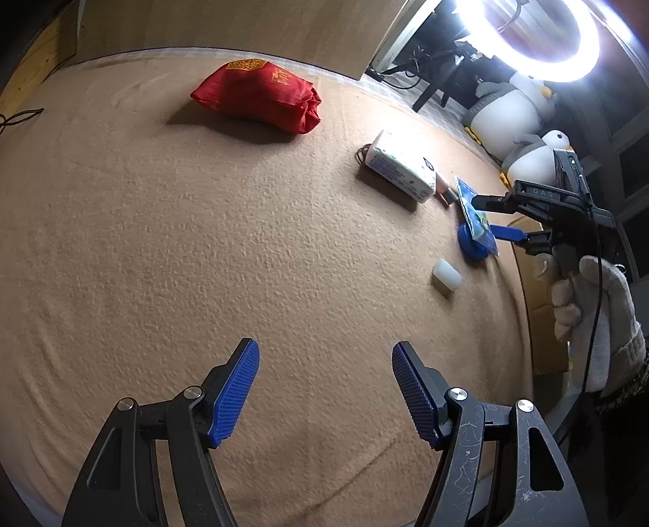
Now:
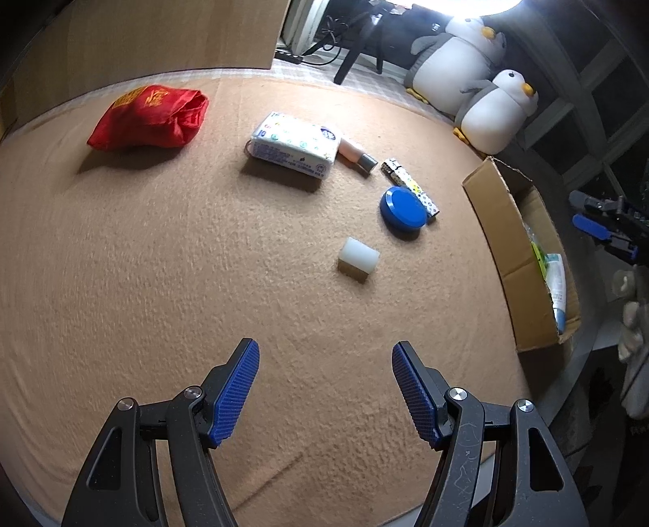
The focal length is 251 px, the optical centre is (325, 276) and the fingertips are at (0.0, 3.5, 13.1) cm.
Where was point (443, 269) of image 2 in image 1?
[493, 297]
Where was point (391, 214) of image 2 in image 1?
[467, 245]
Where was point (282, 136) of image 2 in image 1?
[398, 156]
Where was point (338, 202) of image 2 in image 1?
[430, 226]
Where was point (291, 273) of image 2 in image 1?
[401, 279]
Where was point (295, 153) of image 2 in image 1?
[408, 175]
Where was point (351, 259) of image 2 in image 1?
[442, 277]
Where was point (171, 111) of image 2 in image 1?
[301, 96]
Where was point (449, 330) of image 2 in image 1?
[494, 348]
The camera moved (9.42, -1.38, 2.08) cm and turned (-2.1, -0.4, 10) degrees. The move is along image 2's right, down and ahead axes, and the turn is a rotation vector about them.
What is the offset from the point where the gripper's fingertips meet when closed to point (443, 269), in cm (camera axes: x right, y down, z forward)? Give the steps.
In image 1: (493, 297)
Lens distortion: too large to triangulate
Depth by eye ≈ 24.8 cm
Right of the camera ≈ 12.8 cm
Down from the camera ≈ -0.7 cm
Offset = (right, down, depth) - fingertips = (12.8, -0.7, 24.8) - (0.0, 3.5, 13.1) = (12.8, -4.2, 11.7) cm
Would the fingertips close on that exact spot? no
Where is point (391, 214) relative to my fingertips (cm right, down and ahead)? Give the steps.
In image 1: (467, 245)
Lens distortion: too large to triangulate
Depth by eye ≈ 23.7 cm
Right of the camera ≈ 6.6 cm
Down from the camera ≈ -6.1 cm
Offset = (right, down, depth) - fingertips = (6.6, -6.1, 23.7) - (0.0, 3.5, 13.1) = (6.6, -9.6, 10.6) cm
Would the fingertips close on that exact spot? no
